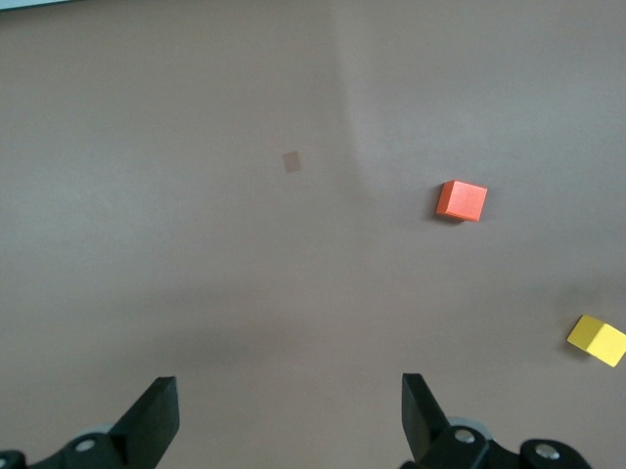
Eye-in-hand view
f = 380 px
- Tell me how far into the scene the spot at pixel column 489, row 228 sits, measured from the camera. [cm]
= 58.6
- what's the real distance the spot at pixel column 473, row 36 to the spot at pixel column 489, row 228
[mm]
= 290
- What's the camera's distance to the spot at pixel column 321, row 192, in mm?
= 585
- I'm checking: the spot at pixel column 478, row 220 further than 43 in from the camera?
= No.
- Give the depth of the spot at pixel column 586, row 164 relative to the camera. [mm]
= 576
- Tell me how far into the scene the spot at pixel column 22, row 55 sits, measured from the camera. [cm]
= 57.6
